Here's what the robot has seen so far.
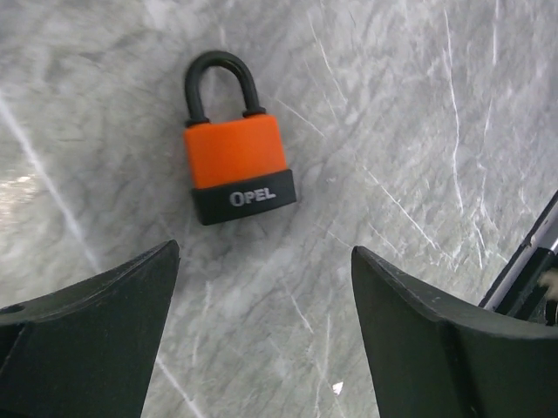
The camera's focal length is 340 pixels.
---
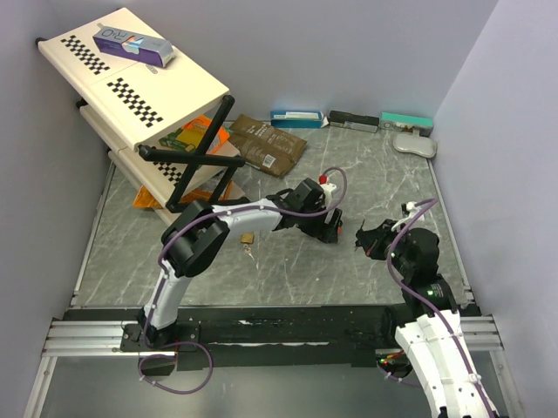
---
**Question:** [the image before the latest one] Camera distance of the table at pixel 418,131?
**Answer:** About 0.214 m.

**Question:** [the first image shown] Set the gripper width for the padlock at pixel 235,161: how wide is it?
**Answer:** About 0.041 m.

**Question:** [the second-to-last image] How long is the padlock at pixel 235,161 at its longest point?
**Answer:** About 0.072 m.

